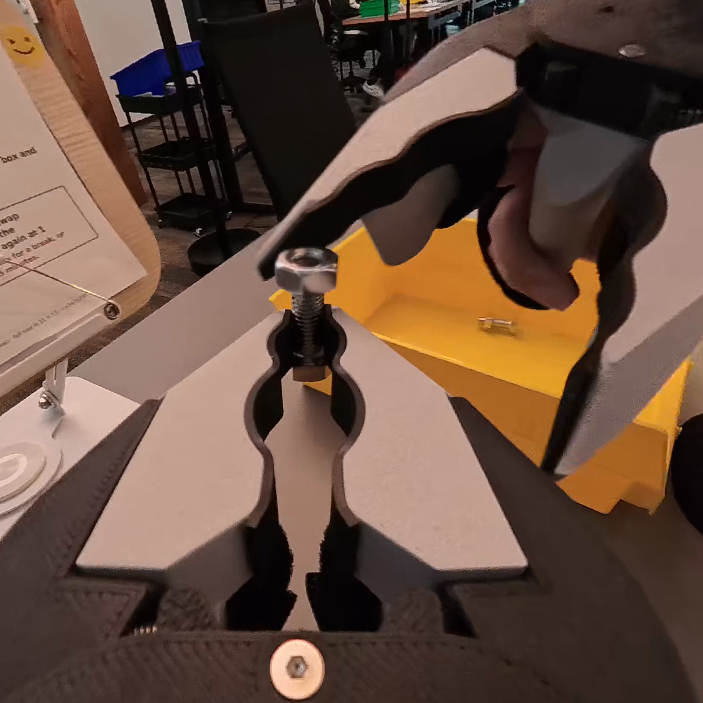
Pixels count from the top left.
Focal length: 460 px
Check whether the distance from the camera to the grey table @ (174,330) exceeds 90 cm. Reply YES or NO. NO.
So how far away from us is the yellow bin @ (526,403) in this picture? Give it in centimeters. 29.5 cm.
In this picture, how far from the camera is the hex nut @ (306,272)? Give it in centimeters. Roughly 11.9 cm.
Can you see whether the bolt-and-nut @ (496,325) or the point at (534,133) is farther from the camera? The bolt-and-nut @ (496,325) is more distant.
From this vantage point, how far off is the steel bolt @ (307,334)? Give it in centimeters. Roughly 13.1 cm from the viewpoint.
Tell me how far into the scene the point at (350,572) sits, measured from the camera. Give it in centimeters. About 7.7 cm.
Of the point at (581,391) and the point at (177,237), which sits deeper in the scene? The point at (177,237), I'd say.
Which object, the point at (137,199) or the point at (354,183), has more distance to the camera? The point at (137,199) sits farther back.
